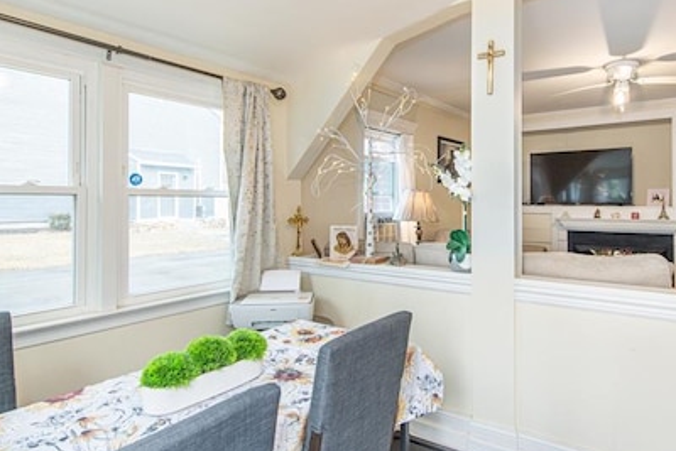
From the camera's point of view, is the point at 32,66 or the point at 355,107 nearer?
the point at 32,66

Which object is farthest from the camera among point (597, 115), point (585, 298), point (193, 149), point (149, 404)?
point (597, 115)

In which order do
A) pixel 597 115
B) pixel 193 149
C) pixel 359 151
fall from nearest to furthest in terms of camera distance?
1. pixel 193 149
2. pixel 359 151
3. pixel 597 115

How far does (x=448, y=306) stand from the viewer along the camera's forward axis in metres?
2.37

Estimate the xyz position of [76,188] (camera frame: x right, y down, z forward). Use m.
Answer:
(-1.32, -0.21, 2.41)

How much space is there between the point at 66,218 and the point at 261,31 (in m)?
1.42

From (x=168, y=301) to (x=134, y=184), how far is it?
0.69 m

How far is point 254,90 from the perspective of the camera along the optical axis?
2.99 m

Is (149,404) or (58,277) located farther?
(58,277)

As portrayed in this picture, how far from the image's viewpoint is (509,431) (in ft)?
7.10

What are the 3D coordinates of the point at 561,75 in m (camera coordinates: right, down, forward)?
(1.96, -1.32, 3.62)

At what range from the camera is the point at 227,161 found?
2.89 metres

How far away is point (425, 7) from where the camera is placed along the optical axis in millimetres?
2244

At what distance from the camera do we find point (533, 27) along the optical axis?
2642 mm

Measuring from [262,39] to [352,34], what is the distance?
538 millimetres

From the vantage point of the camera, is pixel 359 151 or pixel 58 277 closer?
pixel 58 277

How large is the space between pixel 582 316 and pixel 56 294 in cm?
251

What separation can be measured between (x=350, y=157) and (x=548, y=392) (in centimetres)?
227

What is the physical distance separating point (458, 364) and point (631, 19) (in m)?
2.28

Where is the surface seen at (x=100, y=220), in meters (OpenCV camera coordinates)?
(-1.23, -0.04, 2.47)

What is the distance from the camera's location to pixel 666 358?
174cm

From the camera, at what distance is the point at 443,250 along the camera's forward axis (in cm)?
267

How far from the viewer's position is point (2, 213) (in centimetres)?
219
